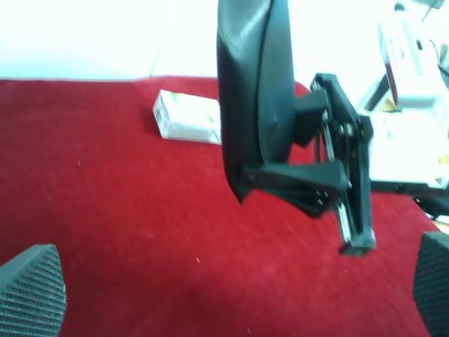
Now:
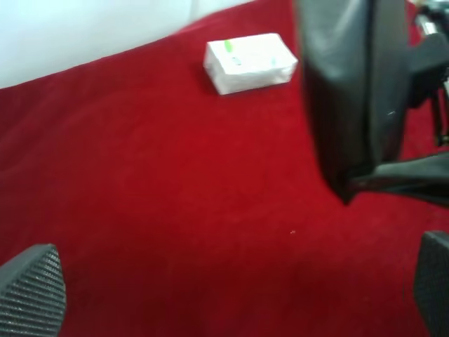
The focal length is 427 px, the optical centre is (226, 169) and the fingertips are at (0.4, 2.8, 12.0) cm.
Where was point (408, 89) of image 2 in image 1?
[293, 122]
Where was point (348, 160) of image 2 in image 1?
[244, 153]
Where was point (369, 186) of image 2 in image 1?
[257, 182]
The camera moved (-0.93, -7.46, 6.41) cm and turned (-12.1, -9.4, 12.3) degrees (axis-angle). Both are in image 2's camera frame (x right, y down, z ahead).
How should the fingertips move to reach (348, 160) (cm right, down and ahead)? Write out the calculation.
Match in image 1: (244, 153)
Lens distortion: small
With the camera's turn undone = (244, 153) rotated by (12.1, 9.4, -12.3) degrees = (303, 48)
Disparity in y = 48 − 160 = -112 px
Pixels from centre = 48 − 169 = -121 px
Depth = (focal length × move down − pixels from centre × move ahead) ÷ disparity = (427 × (-7.46) − (-121) × 6.41) ÷ (-112) = (-3185.42 − (-775.61)) ÷ (-112) = -2409.81 ÷ (-112) = 21.5 cm
Right of the camera = (x − centre x) × depth ÷ focal length = (348 − 226) × 21.5 ÷ 427 = 6.1 cm
Down from the camera = (y − centre y) × depth ÷ focal length = (160 − 169) × 21.5 ÷ 427 = -0.5 cm
Offset = (right, down, depth) − fingertips = (6.1, -0.5, 21.5) − (0.4, 2.8, 12.0) = (5.7, -3.3, 9.5) cm
Is that point where the fingertips would close? no
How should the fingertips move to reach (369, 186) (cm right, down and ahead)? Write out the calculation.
Match in image 1: (257, 182)
Lens distortion: small
With the camera's turn undone = (257, 182) rotated by (12.1, 9.4, -12.3) degrees = (322, 76)
Disparity in y = 76 − 186 = -110 px
Pixels from centre = 76 − 169 = -93 px
Depth = (focal length × move down − pixels from centre × move ahead) ÷ disparity = (427 × (-7.46) − (-93) × 6.41) ÷ (-110) = (-3185.42 − (-596.13)) ÷ (-110) = -2589.29 ÷ (-110) = 23.5 cm
Right of the camera = (x − centre x) × depth ÷ focal length = (369 − 226) × 23.5 ÷ 427 = 7.9 cm
Down from the camera = (y − centre y) × depth ÷ focal length = (186 − 169) × 23.5 ÷ 427 = 0.9 cm
Offset = (right, down, depth) − fingertips = (7.9, 0.9, 23.5) − (0.4, 2.8, 12.0) = (7.5, -1.9, 11.5) cm
Is that point where the fingertips would close? no
